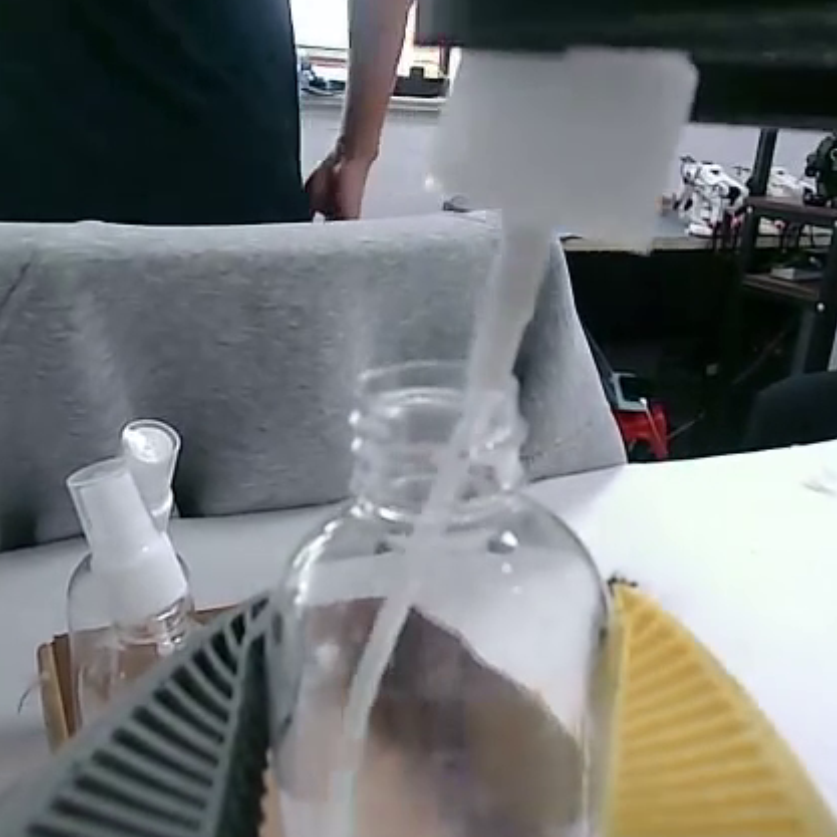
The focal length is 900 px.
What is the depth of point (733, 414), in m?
2.00
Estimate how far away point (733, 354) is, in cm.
198.5
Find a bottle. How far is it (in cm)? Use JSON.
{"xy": [478, 777], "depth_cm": 10.3}
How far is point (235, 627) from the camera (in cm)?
11.1
